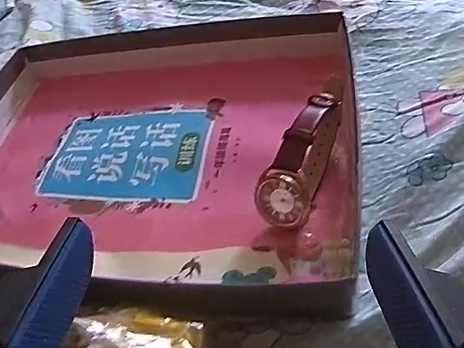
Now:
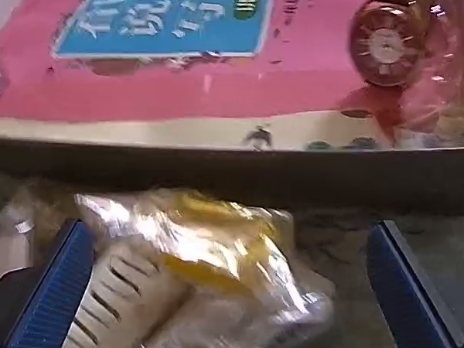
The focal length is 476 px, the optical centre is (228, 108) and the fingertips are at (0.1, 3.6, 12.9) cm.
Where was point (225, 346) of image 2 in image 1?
out of view
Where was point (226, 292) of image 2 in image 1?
out of view
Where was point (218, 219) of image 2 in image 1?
[161, 329]
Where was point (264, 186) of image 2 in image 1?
[194, 305]
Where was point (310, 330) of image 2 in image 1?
out of view
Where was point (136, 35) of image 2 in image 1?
[101, 181]
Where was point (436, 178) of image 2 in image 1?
[307, 299]
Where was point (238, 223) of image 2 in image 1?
[174, 331]
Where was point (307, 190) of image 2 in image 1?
[224, 307]
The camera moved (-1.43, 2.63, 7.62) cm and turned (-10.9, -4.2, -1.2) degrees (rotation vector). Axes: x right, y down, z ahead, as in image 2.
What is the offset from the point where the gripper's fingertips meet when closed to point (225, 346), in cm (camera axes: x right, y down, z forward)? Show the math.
In image 1: out of view, so can't triangulate
Depth by eye: about 11.6 cm
Right of the camera: about -0.1 cm
Down from the camera: about 6.4 cm
From the fingertips = (right, down, depth) - fingertips = (-0.1, 6.4, 11.6) - (0.1, 3.6, 12.9) = (-0.2, 2.8, -1.3) cm
Between the fingers? no
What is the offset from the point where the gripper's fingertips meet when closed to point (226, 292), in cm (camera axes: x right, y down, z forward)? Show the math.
In image 1: out of view, so can't triangulate
Depth by eye: about 12.9 cm
Right of the camera: about -0.1 cm
Down from the camera: about 5.3 cm
From the fingertips = (right, down, depth) - fingertips = (-0.1, 5.3, 12.9) - (0.1, 3.6, 12.9) = (-0.2, 1.7, 0.0) cm
Between the fingers? maybe
